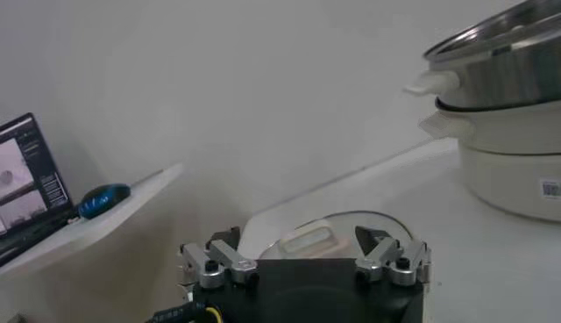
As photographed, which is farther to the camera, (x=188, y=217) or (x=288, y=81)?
(x=188, y=217)

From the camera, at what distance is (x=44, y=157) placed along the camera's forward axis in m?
0.66

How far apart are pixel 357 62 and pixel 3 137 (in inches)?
32.54

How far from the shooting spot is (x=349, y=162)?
0.70 m

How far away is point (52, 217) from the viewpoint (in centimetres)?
65.2

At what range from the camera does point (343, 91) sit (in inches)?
25.88

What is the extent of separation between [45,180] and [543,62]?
88.6cm

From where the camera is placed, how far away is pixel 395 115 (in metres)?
0.67

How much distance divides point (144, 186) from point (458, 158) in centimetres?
59.6

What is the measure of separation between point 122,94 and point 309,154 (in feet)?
1.54

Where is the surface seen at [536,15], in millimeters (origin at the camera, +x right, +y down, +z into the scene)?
(378, -222, 428)

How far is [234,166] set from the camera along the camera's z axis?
2.356 feet

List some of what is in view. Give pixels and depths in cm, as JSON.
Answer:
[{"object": "laptop", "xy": [26, 183], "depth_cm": 65.8}]

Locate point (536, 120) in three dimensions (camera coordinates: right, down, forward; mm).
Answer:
(248, -43, 280)

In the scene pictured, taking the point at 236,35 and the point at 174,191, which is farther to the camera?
the point at 174,191

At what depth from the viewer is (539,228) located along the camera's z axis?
325mm

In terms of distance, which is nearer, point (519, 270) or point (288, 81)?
point (519, 270)

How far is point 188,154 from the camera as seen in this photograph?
0.71m
